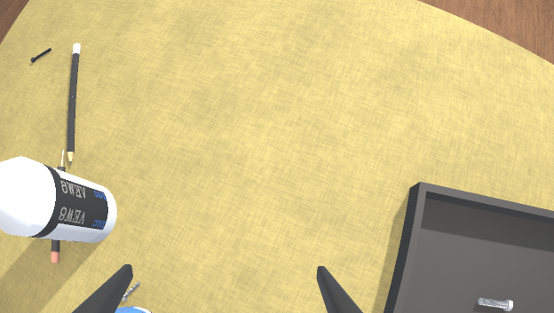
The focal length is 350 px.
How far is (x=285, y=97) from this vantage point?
0.293 meters

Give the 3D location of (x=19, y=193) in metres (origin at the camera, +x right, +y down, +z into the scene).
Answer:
(-0.156, 0.023, 0.168)

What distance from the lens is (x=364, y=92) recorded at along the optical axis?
11.34 inches

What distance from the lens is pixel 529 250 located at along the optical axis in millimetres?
237

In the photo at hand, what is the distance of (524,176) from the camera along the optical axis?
0.256 meters

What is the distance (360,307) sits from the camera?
0.798 feet

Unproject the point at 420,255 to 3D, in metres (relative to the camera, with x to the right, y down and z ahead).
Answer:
(0.112, 0.077, 0.247)

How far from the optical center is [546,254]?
23.3 cm

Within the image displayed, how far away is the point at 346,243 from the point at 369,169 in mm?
61

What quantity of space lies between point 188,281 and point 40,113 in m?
0.245

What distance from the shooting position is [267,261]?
259 millimetres

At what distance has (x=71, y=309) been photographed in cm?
25.7
